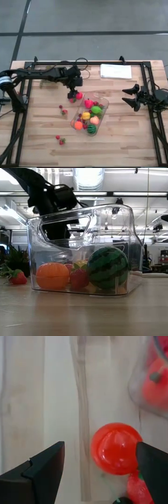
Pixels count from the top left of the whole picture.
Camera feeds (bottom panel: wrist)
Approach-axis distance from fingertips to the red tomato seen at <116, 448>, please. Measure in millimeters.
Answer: 30
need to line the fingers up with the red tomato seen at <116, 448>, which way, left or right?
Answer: right
